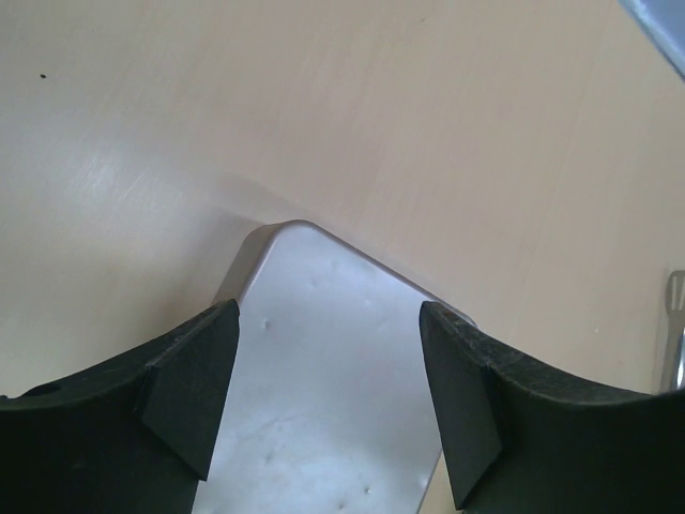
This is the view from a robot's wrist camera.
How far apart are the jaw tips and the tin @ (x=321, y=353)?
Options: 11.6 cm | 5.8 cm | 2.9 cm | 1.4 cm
11.6 cm
